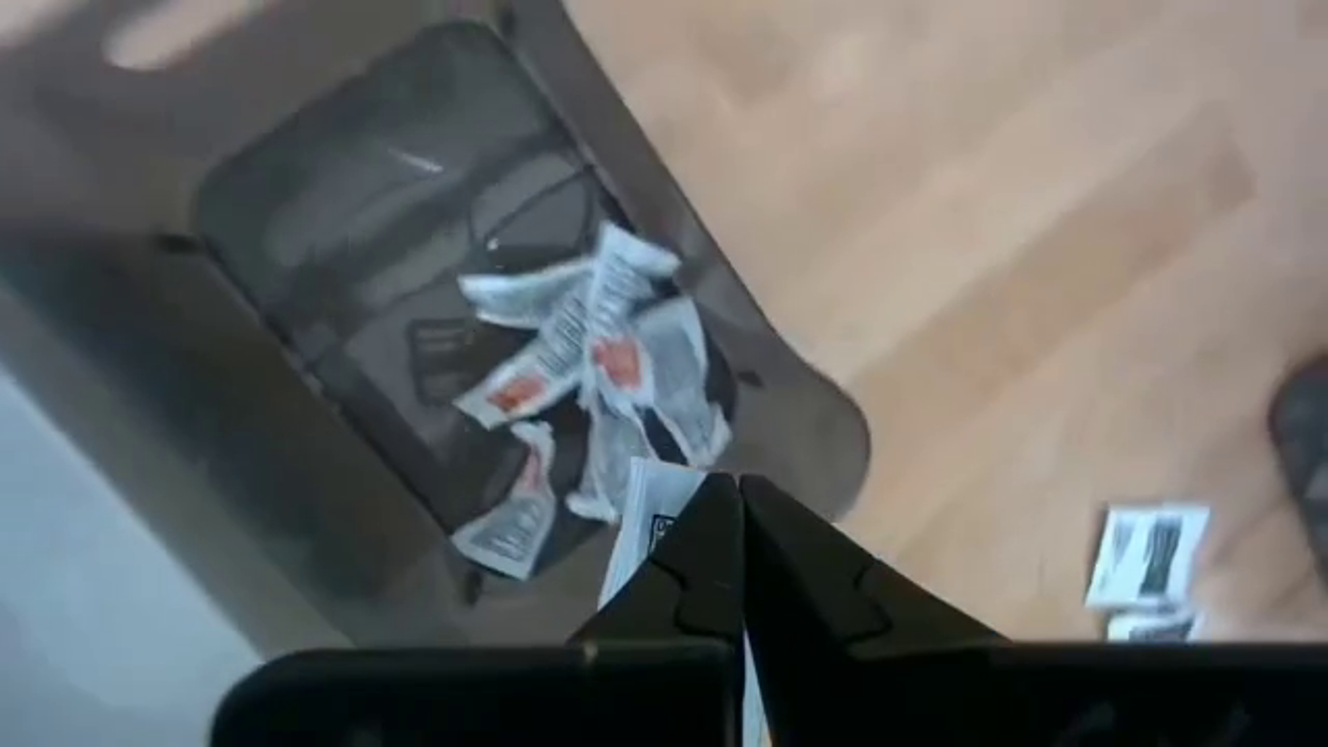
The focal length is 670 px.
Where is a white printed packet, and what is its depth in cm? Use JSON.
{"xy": [1136, 625], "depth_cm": 31.3}
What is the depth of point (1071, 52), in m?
0.27
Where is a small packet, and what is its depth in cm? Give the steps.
Pixel: (513, 299)
Endpoints: (525, 274), (533, 328)
Size in pixels = sqrt((533 - 525)^2 + (328 - 274)^2) = 55 px
Real size: about 1.8 cm
Distance from the camera = focal length * real size / size in pixels = 670 * 1.8 / 55 = 21.9 cm
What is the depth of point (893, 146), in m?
0.26
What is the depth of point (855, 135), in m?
0.25
